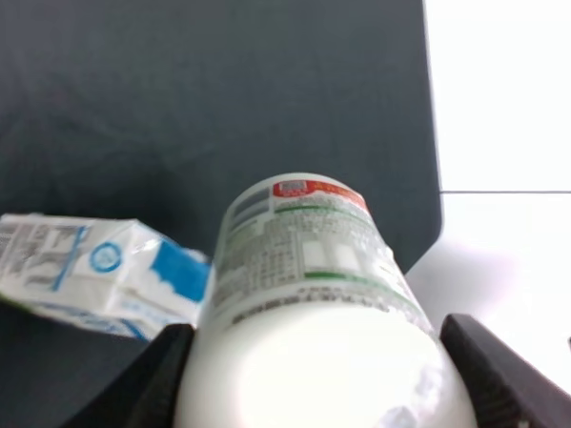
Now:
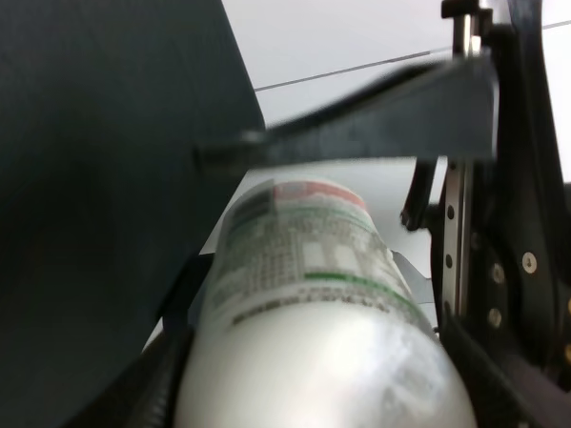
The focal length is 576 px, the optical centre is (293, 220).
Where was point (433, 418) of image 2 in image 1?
moved
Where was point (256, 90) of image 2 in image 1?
[445, 192]
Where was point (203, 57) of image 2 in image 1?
[404, 156]
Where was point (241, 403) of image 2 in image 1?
moved
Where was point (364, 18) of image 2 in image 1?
[555, 149]
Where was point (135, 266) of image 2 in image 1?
hidden
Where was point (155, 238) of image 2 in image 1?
hidden
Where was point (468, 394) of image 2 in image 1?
on the gripper
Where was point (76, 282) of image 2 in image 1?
hidden
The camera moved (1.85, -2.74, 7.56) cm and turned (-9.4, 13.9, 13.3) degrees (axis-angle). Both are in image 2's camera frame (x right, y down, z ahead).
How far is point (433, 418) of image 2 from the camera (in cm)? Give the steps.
Match in image 1: it moved, so can't triangulate
Estimated depth ≈ 9.3 cm
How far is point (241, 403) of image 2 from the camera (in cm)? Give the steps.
Match in image 1: it moved, so can't triangulate
Estimated depth ≈ 9.0 cm
